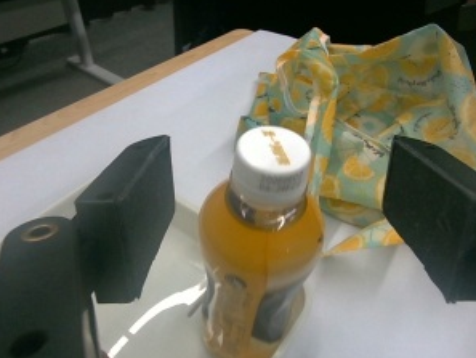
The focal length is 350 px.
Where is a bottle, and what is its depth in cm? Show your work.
Pixel: (262, 222)
Opposite edges: (201, 244), (321, 244)
Size in pixels = 321 - 201 = 120 px
True size ≈ 5.4 cm
Distance from the camera = focal length · true size / size in pixels = 350 · 5.4 / 120 = 15.8 cm
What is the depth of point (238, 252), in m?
0.147
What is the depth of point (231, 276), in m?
0.155
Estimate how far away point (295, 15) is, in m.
1.342
